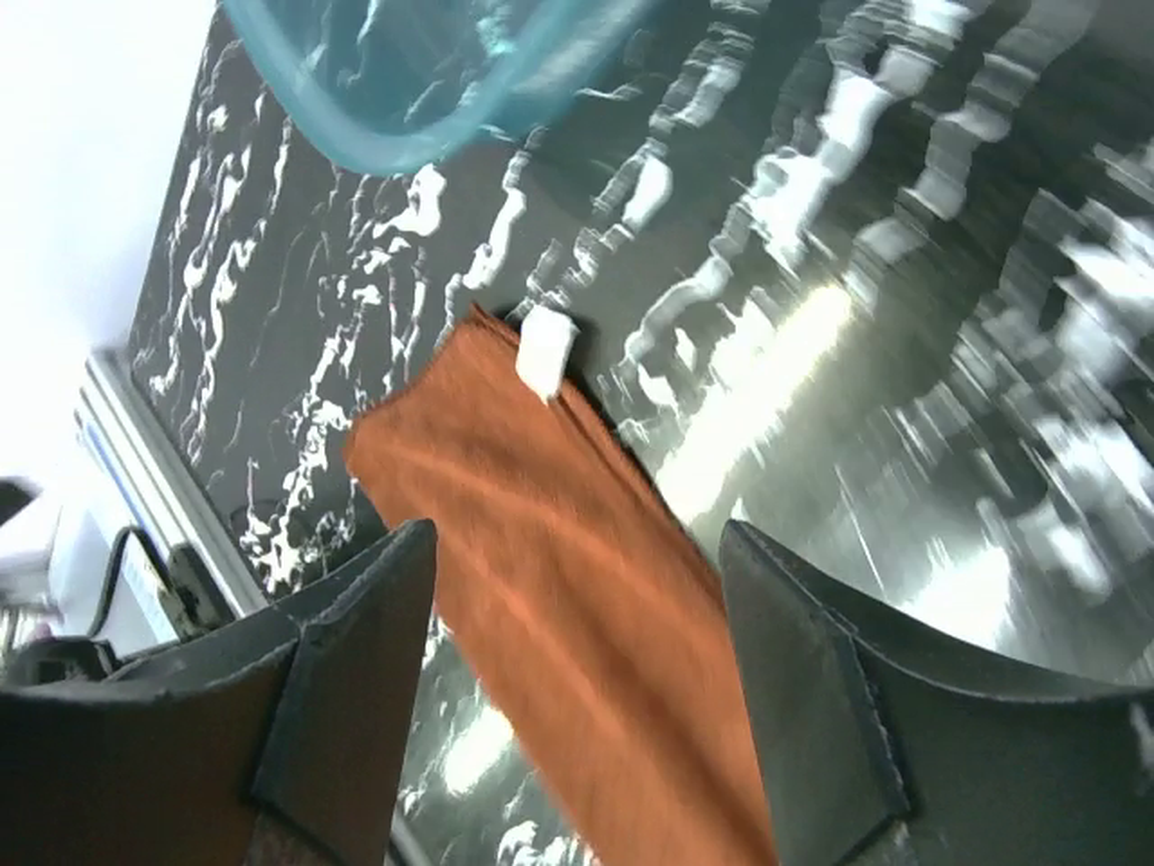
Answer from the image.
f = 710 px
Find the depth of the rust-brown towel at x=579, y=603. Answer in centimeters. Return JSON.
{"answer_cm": 31.5}
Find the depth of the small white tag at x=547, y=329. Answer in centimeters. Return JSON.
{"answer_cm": 30.0}
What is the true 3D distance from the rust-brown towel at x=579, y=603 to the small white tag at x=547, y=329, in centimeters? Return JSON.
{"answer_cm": 12.2}
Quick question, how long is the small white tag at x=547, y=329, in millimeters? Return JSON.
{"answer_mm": 35}
